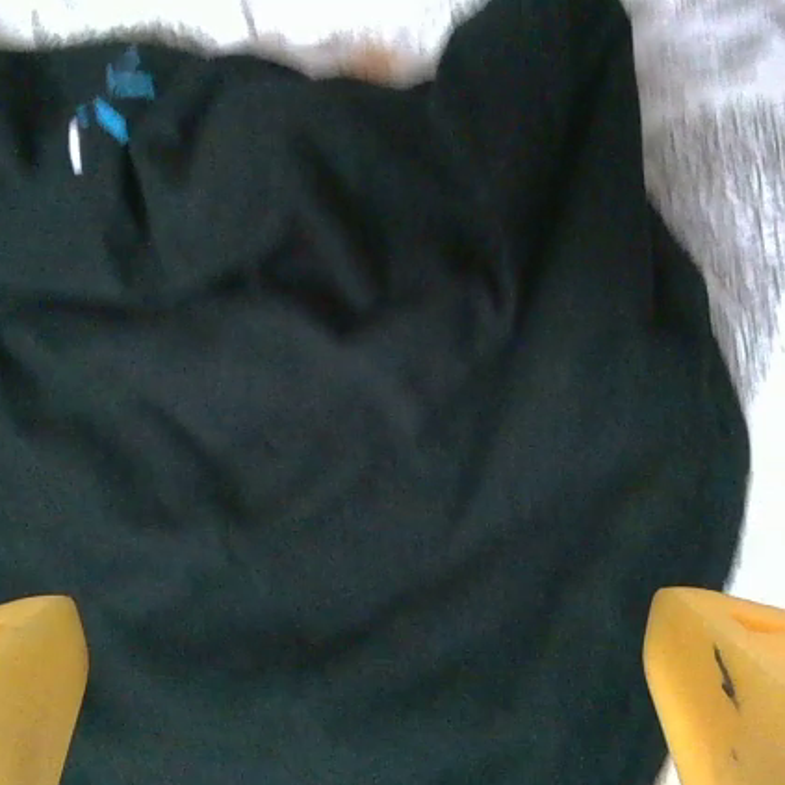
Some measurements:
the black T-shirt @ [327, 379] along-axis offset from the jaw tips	13.4 cm
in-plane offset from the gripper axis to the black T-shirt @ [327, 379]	0.9 cm left and 3.3 cm down
